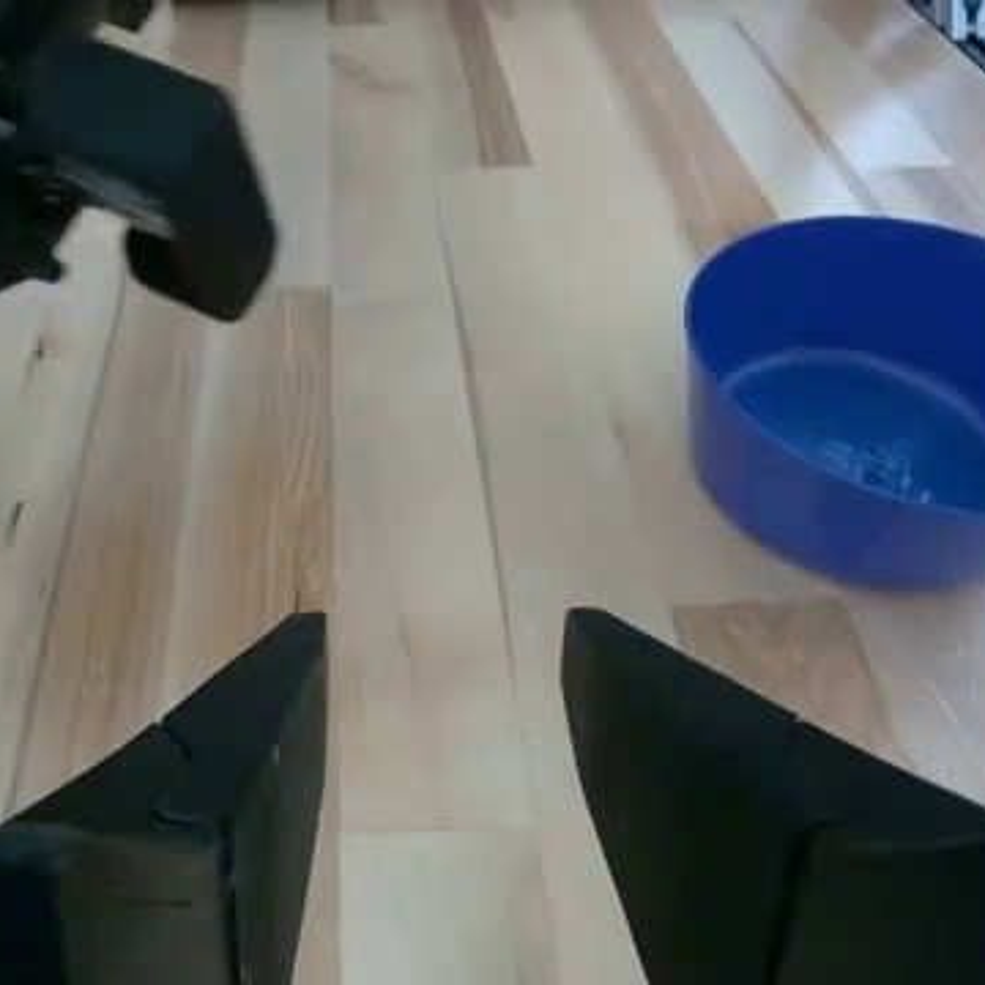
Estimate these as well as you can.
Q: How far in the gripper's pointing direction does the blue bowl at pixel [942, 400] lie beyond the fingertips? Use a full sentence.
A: Counting only the direction the gripper points, the blue bowl at pixel [942, 400] is ahead of the jaw tips by 18.2 cm.
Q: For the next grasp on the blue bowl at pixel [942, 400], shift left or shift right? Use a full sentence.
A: From the hand's current position, the blue bowl at pixel [942, 400] is to the right.
